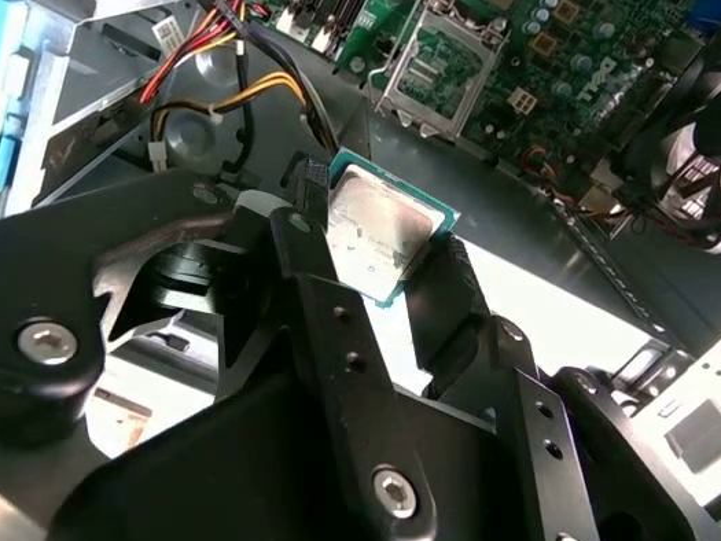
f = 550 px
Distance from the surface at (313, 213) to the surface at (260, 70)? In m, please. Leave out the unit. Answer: 0.218
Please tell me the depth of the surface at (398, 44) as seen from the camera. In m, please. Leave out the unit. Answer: 0.291
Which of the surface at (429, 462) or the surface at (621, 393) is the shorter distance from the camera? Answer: surface at (429, 462)
